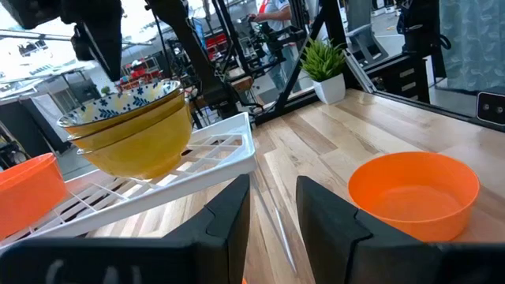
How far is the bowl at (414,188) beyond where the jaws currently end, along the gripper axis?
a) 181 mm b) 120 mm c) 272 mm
a

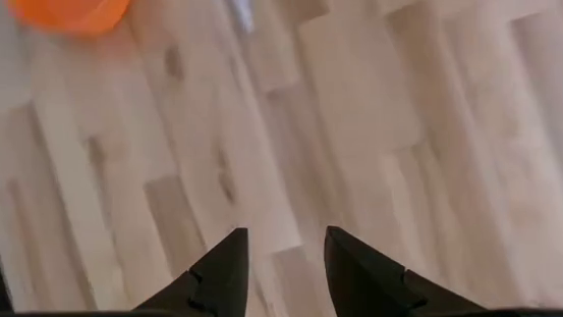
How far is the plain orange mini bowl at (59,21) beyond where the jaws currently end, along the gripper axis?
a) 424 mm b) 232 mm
b

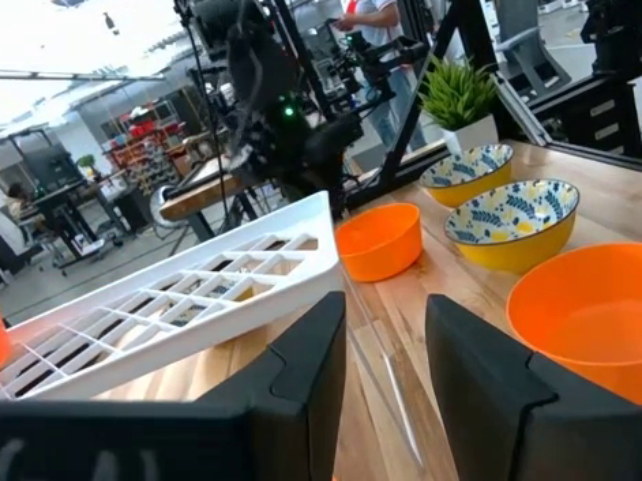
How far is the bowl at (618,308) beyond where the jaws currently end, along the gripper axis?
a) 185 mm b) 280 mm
a

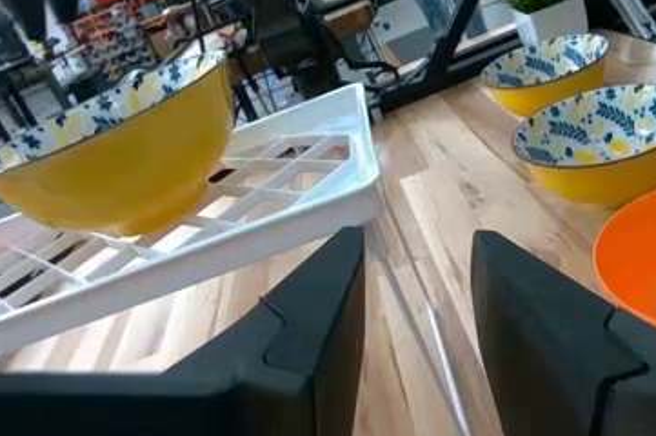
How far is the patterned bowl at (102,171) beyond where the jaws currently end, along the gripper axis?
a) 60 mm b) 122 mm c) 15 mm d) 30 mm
b

